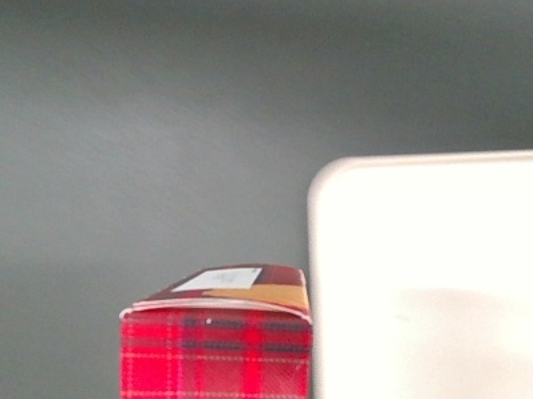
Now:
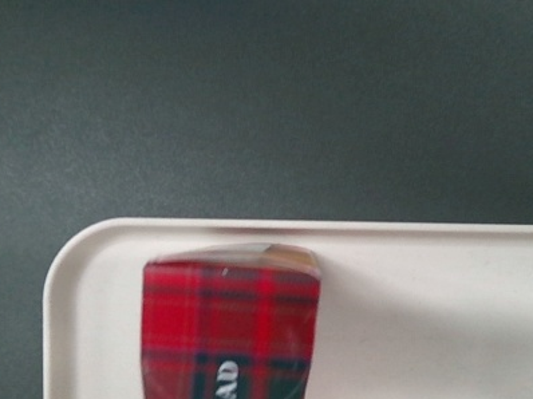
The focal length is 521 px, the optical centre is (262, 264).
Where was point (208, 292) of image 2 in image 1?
moved
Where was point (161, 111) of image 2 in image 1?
[367, 102]
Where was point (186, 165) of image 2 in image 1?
[383, 131]
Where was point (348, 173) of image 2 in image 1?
[473, 128]
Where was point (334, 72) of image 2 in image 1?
[463, 72]
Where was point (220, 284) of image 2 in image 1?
moved
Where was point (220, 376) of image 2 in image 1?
moved
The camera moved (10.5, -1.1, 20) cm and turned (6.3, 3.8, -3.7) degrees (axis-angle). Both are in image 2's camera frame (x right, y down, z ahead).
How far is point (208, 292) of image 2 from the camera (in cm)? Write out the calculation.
Same point in image 1: it moved, so can't triangulate
Estimated depth ≈ 11.7 cm
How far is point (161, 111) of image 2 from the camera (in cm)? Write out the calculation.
Same point in image 1: (367, 102)
Lens distortion: small
Corrected for the turn = (367, 102) rotated by (-6.3, -3.8, 3.7) degrees = (337, 170)
Disparity in x = 337 − 161 = 176 px
Pixels from centre = 337 − 262 = 75 px
Depth = (focal length × move right − pixels from centre × move ahead) / disparity = (521 × 10.5 − 75 × 20) / 176 = (5470.5 − 1500) / 176 = 3970.5 / 176 = 22.6 cm
